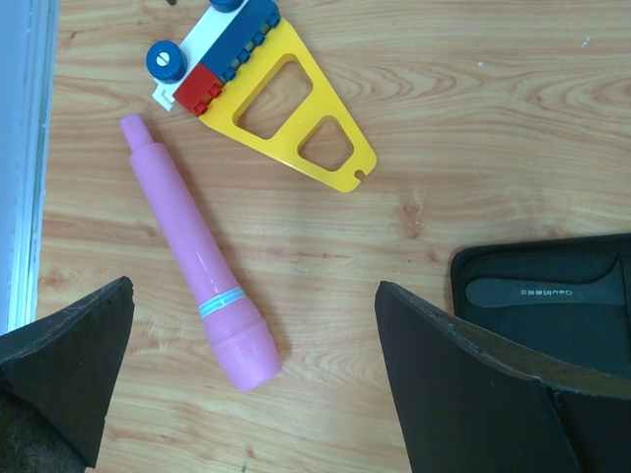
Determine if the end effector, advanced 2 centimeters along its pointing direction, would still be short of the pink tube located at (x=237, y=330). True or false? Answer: True
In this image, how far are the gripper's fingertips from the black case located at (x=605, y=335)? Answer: About 25.7 centimeters
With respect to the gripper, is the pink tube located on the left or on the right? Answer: Left
